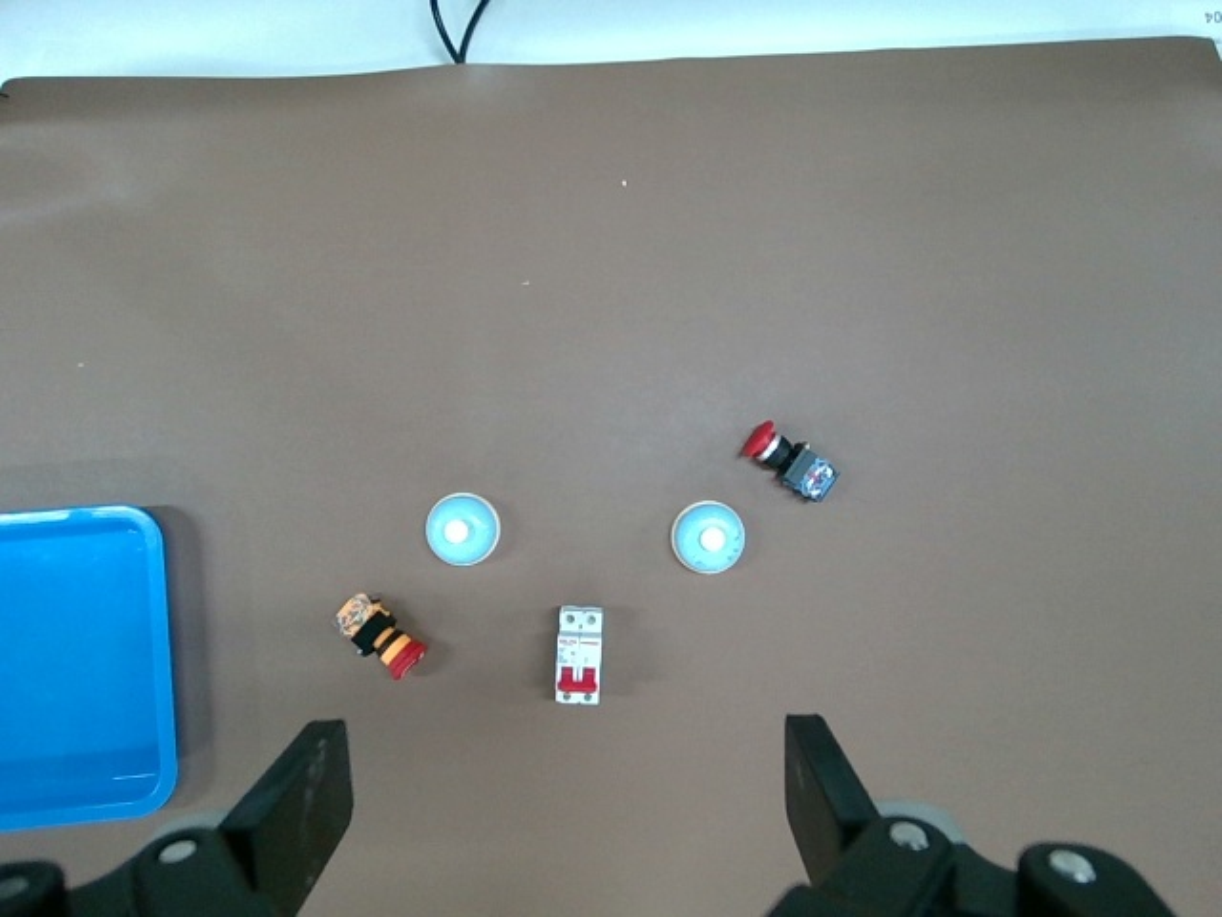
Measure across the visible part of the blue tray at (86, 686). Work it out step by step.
Physical size ~ 25.8 cm
Edges: (88, 509), (88, 820)
Apparent size = 820 - 509 = 311 px
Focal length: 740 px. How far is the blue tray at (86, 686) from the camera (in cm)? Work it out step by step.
Depth = focal length * physical size / apparent size = 740 * 25.8 / 311 = 61.4 cm
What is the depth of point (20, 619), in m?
0.64
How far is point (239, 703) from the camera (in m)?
0.65
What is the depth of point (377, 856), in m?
0.64
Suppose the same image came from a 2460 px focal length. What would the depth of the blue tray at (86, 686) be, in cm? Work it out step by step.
Depth = focal length * physical size / apparent size = 2460 * 25.8 / 311 = 204.1 cm
